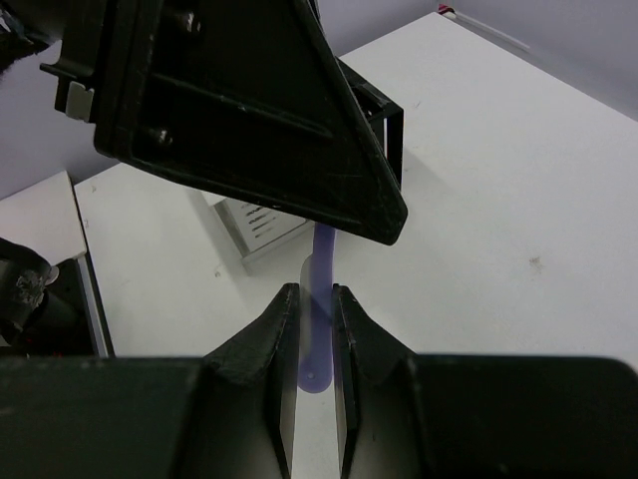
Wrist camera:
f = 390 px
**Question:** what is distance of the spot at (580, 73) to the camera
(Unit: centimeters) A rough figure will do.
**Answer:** Roughly 57 cm

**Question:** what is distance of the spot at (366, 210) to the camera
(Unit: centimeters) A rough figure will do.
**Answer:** Roughly 12 cm

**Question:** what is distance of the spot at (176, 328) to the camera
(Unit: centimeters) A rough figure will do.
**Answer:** Roughly 43 cm

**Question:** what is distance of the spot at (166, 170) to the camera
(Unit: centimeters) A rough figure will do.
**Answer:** Roughly 11 cm

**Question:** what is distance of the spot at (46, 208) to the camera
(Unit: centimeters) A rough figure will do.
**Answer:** Roughly 57 cm

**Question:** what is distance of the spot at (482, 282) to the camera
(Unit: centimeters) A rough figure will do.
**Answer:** Roughly 41 cm

